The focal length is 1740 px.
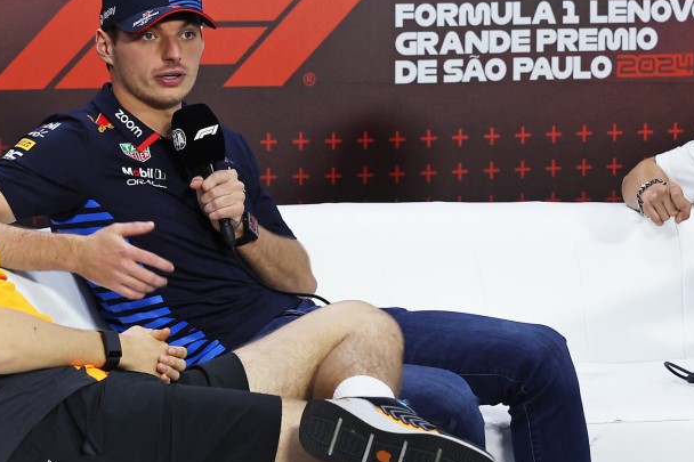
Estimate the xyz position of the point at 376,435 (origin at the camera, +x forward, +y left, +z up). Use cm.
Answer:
(231, -4, -27)

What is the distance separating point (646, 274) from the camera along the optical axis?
3.64 metres

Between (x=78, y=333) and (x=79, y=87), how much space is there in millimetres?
1894

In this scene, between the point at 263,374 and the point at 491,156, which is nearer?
the point at 263,374

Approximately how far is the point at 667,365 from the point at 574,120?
3.77 feet

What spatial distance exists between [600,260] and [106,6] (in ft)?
3.85

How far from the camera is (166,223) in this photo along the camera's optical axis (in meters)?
3.05

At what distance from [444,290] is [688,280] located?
52 cm

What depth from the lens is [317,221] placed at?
363 centimetres

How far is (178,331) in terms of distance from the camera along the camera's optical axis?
305 centimetres

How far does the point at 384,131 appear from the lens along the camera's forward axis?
4.42m

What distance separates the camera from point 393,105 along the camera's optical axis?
14.5ft

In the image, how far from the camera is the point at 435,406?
2741 mm

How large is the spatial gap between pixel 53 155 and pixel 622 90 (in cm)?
187

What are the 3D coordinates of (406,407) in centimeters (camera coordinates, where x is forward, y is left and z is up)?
(246, -8, -25)

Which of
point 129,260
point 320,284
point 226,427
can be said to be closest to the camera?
point 226,427

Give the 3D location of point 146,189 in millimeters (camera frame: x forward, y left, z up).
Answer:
(3061, 348, 71)

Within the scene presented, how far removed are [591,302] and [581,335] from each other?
0.24ft

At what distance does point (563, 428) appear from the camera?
116 inches

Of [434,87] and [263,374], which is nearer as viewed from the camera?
[263,374]

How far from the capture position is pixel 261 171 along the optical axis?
4.40m

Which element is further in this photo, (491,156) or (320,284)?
(491,156)

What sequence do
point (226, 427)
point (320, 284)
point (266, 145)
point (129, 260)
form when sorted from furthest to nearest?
point (266, 145) → point (320, 284) → point (129, 260) → point (226, 427)
